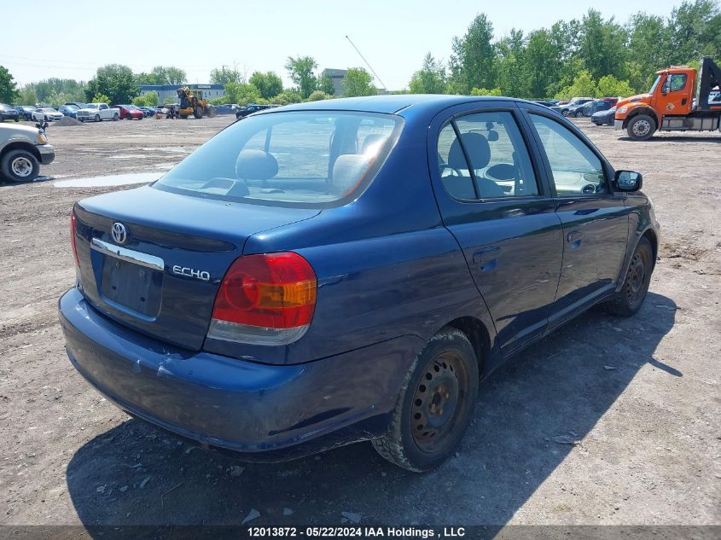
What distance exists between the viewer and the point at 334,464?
283cm

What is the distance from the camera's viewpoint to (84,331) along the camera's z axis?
2566mm

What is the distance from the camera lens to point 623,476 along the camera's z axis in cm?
274

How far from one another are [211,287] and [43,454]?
1.65 metres

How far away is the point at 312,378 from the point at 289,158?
4.50ft

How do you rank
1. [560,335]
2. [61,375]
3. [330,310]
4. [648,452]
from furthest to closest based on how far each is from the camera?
[560,335] → [61,375] → [648,452] → [330,310]

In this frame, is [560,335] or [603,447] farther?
[560,335]

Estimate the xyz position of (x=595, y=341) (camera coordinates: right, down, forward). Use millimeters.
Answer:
(1815, 554, 4324)

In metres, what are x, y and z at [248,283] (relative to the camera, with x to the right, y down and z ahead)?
(-0.40, 0.05, 2.02)

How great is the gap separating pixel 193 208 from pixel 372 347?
99 cm

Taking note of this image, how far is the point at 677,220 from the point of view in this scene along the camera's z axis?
8.52 meters

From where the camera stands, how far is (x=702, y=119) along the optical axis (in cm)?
2239

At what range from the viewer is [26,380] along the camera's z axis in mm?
3635

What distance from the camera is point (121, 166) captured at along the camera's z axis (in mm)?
15062

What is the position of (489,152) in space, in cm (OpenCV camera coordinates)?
(73, -67, 318)

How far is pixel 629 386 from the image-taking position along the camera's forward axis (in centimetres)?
363

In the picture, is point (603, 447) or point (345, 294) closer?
point (345, 294)

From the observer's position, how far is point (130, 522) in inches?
95.3

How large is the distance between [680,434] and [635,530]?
0.95 metres

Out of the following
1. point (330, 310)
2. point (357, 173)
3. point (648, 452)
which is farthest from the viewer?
point (648, 452)

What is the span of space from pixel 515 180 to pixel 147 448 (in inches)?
99.9

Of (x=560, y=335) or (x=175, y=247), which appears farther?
(x=560, y=335)

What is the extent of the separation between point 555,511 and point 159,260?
203cm
